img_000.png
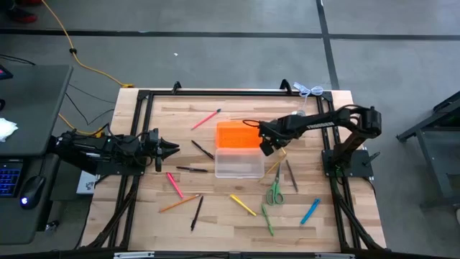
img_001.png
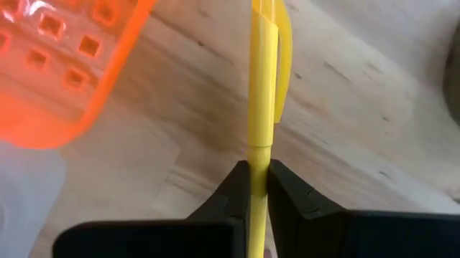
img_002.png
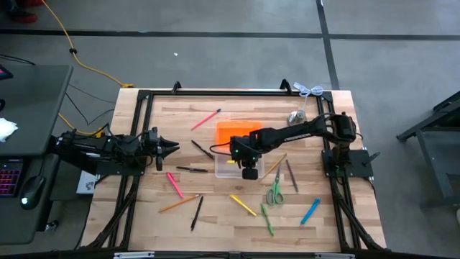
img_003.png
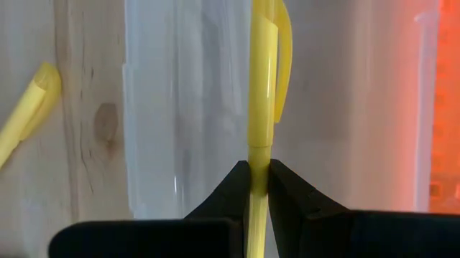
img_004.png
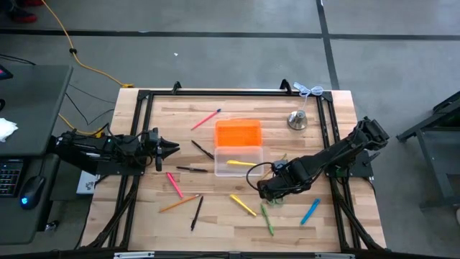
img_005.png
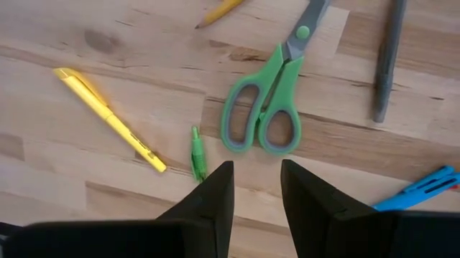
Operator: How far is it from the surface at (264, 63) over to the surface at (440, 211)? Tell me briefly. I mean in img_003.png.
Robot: Close to 5.3 inches.
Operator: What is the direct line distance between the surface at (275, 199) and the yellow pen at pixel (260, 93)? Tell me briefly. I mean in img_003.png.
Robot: 1.6 inches
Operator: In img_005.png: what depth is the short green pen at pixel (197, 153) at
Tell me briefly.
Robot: Approximately 9.0 inches.
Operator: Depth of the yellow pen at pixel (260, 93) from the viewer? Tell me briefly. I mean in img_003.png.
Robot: Maybe 3.7 inches.
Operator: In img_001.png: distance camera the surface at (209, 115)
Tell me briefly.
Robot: The depth is 4.9 inches.
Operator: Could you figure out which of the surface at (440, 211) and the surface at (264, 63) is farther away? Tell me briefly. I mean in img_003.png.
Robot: That's the surface at (440, 211).
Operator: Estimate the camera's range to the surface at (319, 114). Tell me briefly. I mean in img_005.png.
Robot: Its depth is about 8.3 inches.
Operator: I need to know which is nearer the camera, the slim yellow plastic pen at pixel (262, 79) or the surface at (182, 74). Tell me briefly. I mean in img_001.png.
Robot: The slim yellow plastic pen at pixel (262, 79) is the nearer one.
